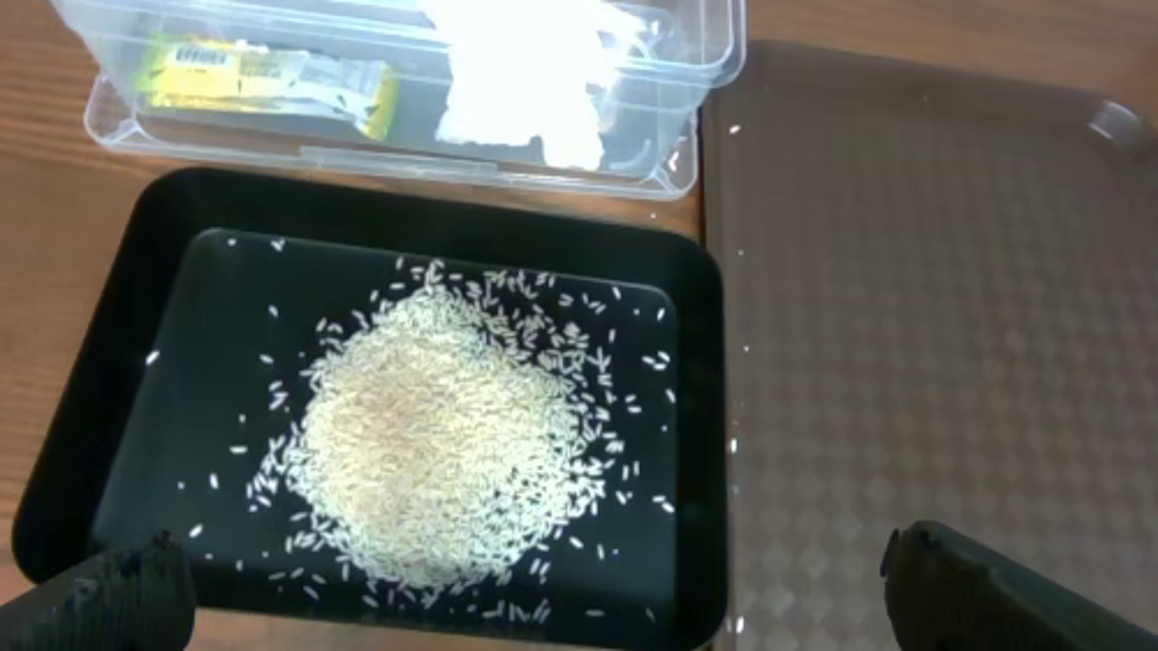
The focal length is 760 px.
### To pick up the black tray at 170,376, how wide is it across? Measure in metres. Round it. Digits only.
0.19

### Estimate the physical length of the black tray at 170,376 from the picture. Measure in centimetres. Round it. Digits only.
27

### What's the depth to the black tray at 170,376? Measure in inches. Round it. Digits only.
13

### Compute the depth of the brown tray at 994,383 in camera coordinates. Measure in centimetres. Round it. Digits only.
39

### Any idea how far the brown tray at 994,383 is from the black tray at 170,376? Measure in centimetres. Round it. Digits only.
41

